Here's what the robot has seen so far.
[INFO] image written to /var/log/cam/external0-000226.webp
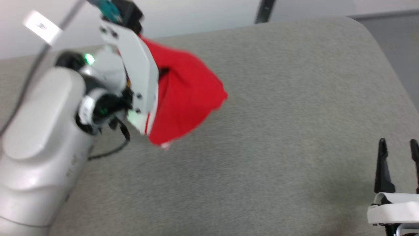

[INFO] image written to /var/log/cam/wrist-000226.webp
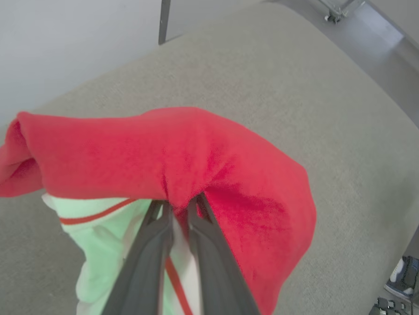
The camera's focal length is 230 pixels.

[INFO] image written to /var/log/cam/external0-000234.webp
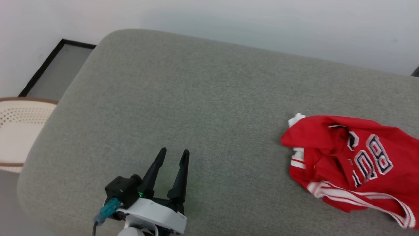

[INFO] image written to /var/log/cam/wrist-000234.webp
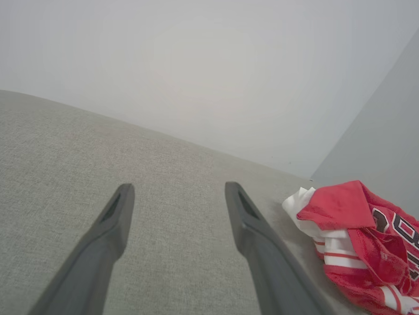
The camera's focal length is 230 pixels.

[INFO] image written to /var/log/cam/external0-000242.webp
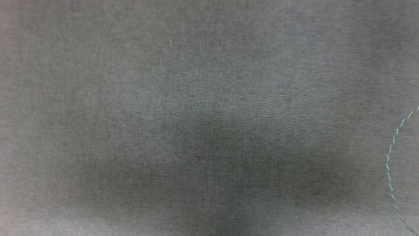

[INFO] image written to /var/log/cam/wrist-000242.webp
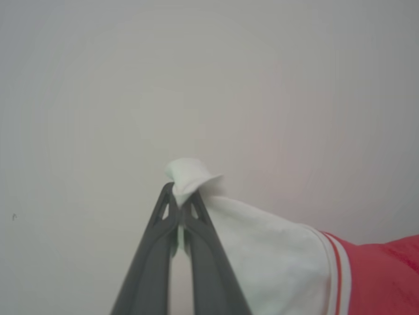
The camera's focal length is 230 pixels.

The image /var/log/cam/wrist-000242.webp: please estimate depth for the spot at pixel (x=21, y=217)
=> ~24cm
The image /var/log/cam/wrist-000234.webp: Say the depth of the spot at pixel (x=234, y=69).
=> ~58cm
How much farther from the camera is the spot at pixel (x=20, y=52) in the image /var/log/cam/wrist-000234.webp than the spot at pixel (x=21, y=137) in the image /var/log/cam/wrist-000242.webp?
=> 25cm
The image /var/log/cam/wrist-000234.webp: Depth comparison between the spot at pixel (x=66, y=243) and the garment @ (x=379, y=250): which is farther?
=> The garment @ (x=379, y=250)
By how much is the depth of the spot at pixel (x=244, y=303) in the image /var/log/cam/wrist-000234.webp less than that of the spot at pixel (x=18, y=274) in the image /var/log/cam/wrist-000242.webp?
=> 4cm
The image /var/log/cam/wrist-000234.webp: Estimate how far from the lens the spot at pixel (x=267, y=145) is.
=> ~72cm
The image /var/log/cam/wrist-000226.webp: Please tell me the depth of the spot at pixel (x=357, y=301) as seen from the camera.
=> ~31cm
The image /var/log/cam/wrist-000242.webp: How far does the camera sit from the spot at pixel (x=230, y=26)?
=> ~26cm
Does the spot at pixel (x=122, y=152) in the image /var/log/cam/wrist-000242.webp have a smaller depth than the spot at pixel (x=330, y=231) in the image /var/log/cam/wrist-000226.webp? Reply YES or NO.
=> YES
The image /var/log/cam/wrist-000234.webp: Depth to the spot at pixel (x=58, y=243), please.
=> ~19cm
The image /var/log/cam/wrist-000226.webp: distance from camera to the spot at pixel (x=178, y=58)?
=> ~36cm
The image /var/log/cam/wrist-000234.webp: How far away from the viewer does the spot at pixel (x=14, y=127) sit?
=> ~29cm
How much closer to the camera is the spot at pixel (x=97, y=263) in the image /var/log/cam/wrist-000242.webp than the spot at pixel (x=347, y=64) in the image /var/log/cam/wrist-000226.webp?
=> 21cm
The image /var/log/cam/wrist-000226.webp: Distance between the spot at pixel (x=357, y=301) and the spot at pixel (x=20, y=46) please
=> ~60cm
